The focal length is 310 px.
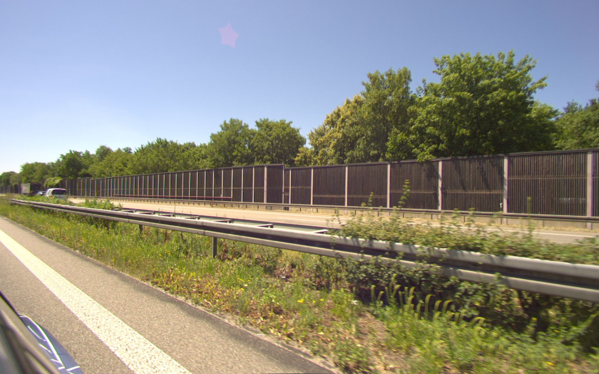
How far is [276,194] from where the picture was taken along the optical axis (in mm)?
33549

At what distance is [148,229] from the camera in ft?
36.6

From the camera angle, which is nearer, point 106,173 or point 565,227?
point 565,227

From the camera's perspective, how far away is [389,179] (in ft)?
82.8

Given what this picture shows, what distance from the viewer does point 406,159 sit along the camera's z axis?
24840 millimetres

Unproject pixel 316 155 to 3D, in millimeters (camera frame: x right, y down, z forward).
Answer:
(2441, -3345, 35471)

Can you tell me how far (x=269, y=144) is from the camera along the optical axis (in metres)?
39.7

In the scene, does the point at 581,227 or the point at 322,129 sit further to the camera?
the point at 322,129

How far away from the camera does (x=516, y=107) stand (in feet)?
75.2

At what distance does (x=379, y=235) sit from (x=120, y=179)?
210ft

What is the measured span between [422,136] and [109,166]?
73162 millimetres

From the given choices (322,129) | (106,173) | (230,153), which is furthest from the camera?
(106,173)

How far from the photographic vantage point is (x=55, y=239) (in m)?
8.93

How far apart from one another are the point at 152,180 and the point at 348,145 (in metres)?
37.7

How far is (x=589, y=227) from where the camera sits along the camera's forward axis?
55.9 feet

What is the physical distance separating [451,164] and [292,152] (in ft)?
73.8

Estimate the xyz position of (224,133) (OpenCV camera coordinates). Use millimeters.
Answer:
(-9580, -6913, 42424)

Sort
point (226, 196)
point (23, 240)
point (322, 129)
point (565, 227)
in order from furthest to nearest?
1. point (226, 196)
2. point (322, 129)
3. point (565, 227)
4. point (23, 240)

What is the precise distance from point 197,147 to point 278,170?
5225cm

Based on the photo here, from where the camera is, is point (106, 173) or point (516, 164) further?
point (106, 173)

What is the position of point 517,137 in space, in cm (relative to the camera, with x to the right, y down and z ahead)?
(1485, -312, 2078)

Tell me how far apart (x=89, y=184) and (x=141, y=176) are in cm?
3444

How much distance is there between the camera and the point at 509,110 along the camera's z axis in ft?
67.2
